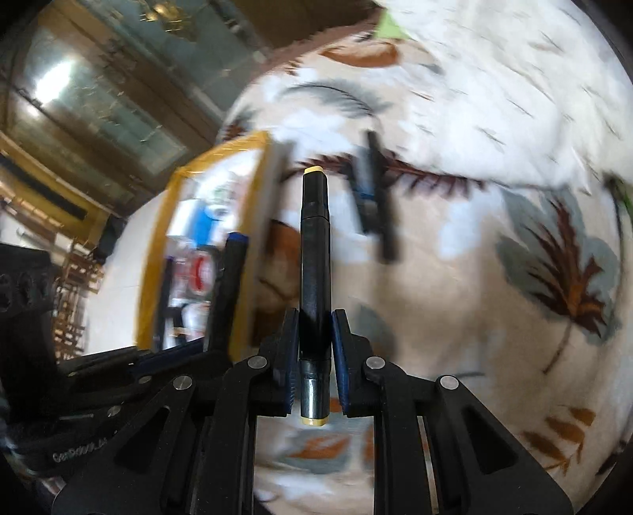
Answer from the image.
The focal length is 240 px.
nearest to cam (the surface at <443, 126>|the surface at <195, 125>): surface at <443, 126>
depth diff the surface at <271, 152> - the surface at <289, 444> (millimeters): 94
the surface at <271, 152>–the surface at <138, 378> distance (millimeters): 249
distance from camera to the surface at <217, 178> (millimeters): 332
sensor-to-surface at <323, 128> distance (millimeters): 271
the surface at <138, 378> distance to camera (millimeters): 81
